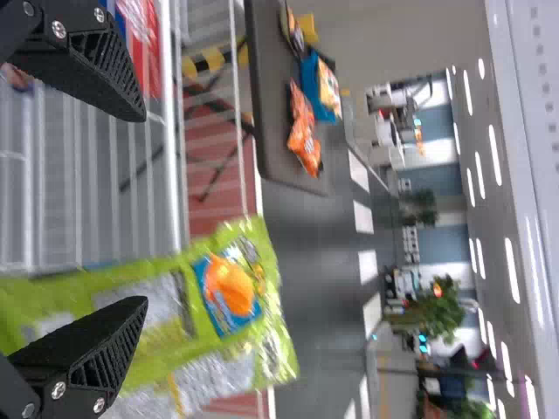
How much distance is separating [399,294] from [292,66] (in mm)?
7589

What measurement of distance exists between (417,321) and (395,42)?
22.385 feet

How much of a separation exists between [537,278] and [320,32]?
170.6 cm

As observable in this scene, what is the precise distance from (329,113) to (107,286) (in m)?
1.516

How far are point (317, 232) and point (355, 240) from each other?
195.4cm

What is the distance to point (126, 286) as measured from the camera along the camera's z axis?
0.270 m

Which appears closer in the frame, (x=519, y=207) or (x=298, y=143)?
(x=519, y=207)

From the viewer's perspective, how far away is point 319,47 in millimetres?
1808

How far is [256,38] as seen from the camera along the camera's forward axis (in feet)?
3.811

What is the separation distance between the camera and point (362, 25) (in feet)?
5.425

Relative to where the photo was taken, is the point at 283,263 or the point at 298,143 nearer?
the point at 298,143

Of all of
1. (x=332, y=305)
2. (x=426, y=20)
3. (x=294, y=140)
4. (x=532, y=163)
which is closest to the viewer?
(x=532, y=163)

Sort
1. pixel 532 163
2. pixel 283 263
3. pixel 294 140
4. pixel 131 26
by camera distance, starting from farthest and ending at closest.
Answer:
pixel 283 263 → pixel 294 140 → pixel 131 26 → pixel 532 163

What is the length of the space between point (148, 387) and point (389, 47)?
199.5 centimetres

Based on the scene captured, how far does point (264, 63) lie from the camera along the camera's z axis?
1194mm

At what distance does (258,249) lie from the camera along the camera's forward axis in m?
0.336

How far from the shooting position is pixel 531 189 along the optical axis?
0.264 meters

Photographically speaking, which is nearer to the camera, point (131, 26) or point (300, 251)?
point (131, 26)

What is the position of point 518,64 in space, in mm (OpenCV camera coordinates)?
(189, -116, 274)

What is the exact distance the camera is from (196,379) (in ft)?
0.884

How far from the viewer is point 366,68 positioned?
2049 millimetres

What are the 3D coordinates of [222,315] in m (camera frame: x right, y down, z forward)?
(-0.051, 0.090, 0.284)

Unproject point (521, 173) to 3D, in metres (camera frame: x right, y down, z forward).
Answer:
(0.186, -0.027, 0.268)
